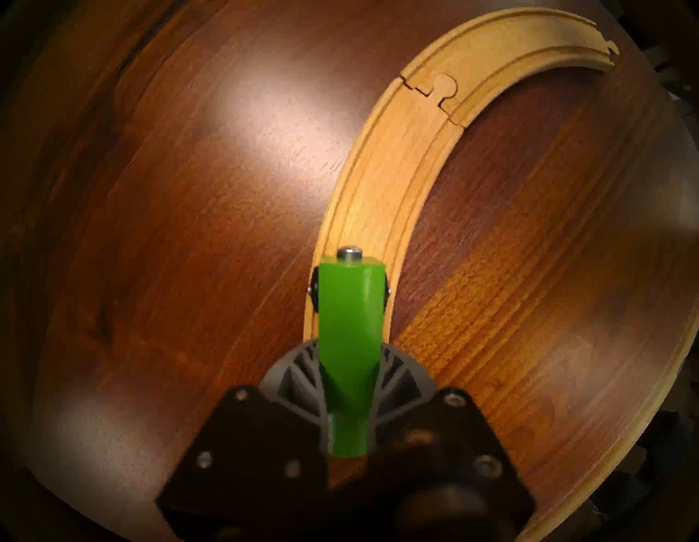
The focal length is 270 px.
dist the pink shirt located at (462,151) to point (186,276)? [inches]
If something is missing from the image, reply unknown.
unknown

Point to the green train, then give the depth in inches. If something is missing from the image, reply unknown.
(349,321), 3.8 inches

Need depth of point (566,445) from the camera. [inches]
5.9

